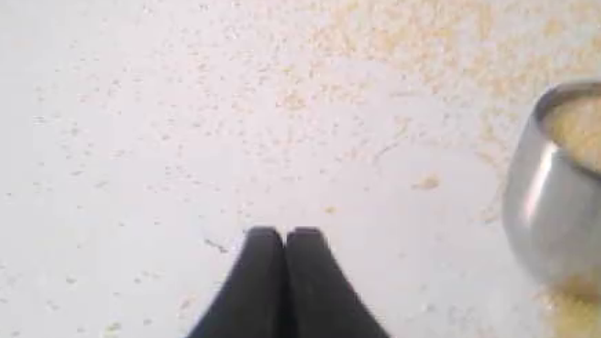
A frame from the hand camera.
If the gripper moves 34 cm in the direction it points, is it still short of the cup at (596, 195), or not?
no

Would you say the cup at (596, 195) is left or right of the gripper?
Right, no doubt.

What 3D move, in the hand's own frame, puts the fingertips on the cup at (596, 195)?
Move the gripper 12.9 cm right, 6.4 cm down and 14.6 cm forward.

